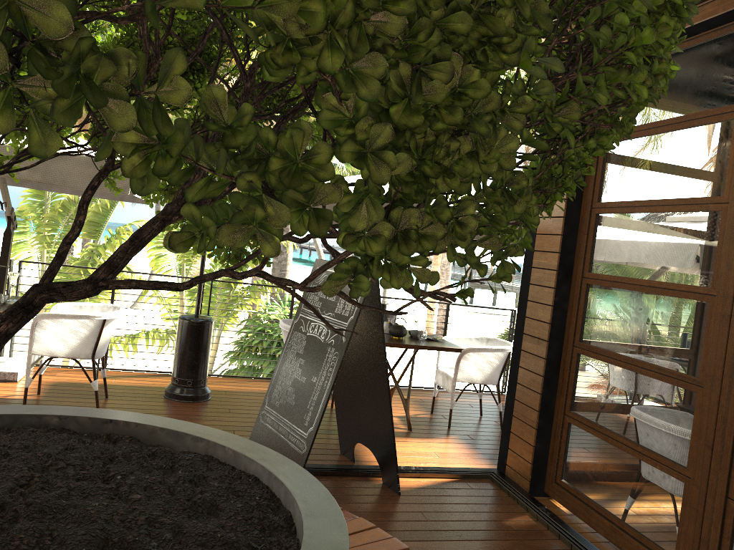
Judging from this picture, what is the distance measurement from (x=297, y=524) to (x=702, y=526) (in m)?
2.30

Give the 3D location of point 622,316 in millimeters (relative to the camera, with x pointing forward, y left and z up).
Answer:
(3715, -1494, -312)

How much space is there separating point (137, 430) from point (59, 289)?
996 millimetres

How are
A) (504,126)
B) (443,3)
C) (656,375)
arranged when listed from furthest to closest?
(656,375), (504,126), (443,3)

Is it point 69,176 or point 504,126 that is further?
point 69,176

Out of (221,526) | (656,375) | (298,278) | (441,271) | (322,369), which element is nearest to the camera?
(221,526)

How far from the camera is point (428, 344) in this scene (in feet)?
17.8

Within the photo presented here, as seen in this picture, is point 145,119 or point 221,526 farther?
point 221,526

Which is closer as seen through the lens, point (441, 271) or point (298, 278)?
point (441, 271)

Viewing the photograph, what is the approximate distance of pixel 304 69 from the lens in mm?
423

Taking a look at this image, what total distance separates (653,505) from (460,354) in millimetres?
2422

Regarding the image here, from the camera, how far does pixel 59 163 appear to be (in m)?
3.89

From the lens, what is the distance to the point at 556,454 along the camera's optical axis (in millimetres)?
4150

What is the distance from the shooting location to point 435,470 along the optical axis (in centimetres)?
441

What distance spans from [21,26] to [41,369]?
549cm

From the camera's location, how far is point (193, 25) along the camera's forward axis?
2.29m

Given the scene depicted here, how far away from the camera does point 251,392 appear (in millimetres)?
6036

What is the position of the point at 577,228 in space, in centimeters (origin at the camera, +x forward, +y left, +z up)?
(419, -139, 23)

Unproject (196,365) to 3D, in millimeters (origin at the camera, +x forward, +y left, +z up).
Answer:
(5494, 1478, -889)

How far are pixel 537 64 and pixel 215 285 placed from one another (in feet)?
39.6

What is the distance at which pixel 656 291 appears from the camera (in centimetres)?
345

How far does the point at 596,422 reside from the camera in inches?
151

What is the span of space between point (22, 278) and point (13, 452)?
119 feet
